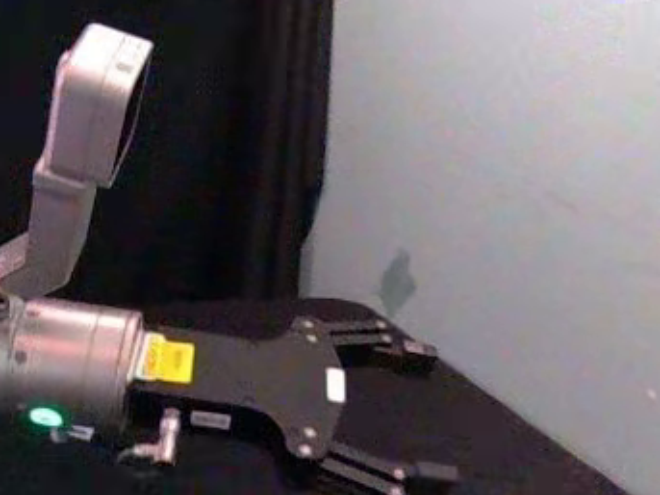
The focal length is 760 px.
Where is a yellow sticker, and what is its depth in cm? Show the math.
Position in the image: (168, 359)
Endpoints: (145, 355), (193, 362)
Apparent size = √((193 − 145)² + (362 − 355)²) = 49 px
Actual size ≈ 2.2 cm
Depth = focal length × actual size ÷ apparent size = 760 × 2.2 ÷ 49 = 34.1 cm
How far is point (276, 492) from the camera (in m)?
0.497
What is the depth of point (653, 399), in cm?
52.5
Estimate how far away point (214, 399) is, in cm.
33.4
